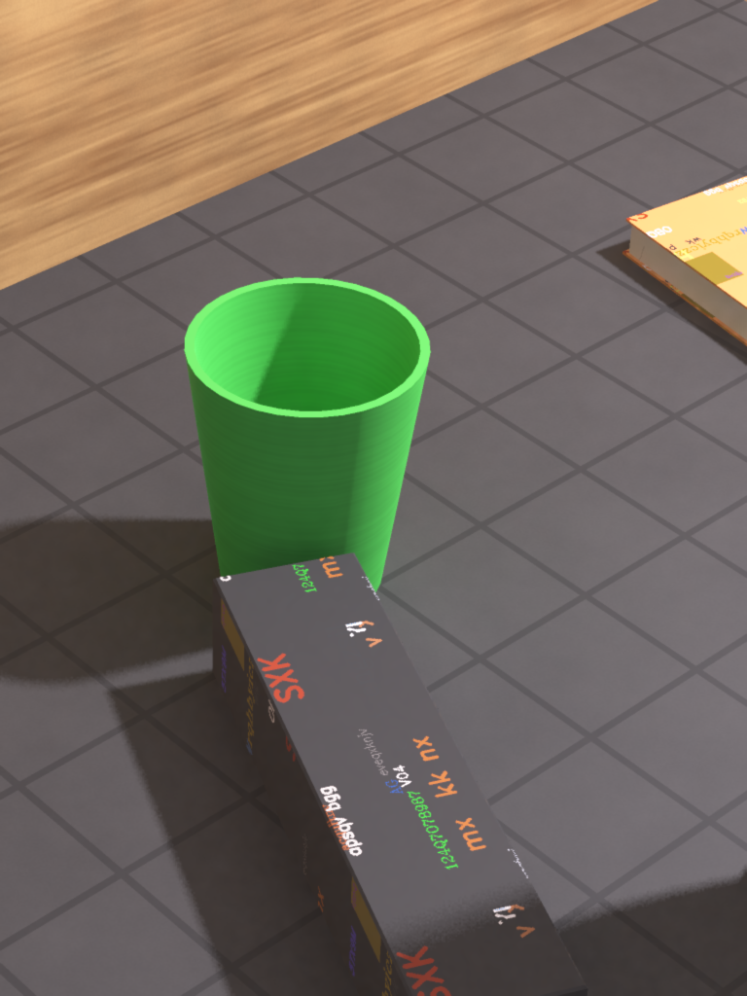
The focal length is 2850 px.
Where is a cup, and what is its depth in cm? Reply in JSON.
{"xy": [304, 458], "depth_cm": 86.3}
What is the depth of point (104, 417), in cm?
99.9
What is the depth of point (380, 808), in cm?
79.2
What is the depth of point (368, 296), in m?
0.905
